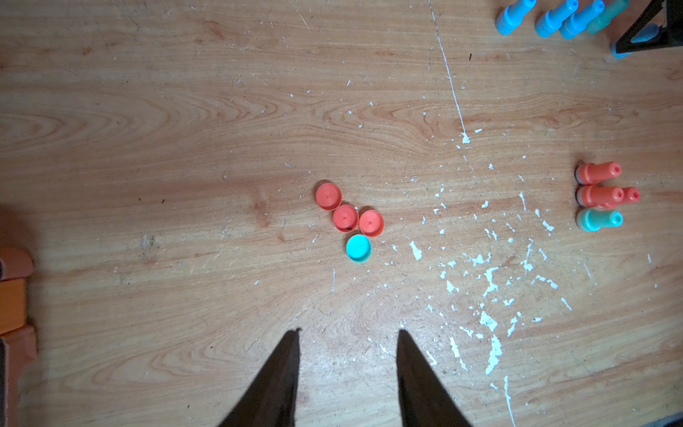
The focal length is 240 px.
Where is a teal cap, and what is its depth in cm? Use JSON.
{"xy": [359, 248], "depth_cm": 24.6}
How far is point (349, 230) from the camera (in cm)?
24.6
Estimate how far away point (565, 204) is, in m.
0.302
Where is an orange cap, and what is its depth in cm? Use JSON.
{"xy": [371, 223], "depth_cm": 25.2}
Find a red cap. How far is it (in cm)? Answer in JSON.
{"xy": [345, 218], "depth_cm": 24.7}
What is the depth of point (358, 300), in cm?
24.5
